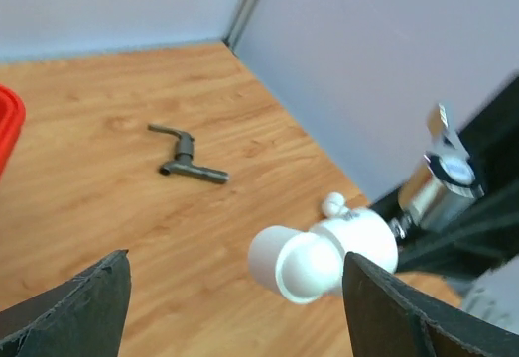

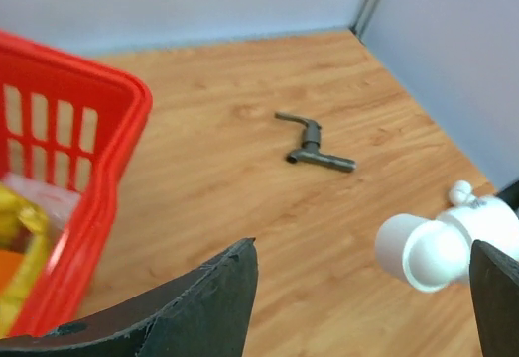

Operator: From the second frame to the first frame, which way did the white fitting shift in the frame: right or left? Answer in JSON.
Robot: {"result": "left"}
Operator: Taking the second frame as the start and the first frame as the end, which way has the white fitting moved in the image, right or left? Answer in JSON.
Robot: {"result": "left"}
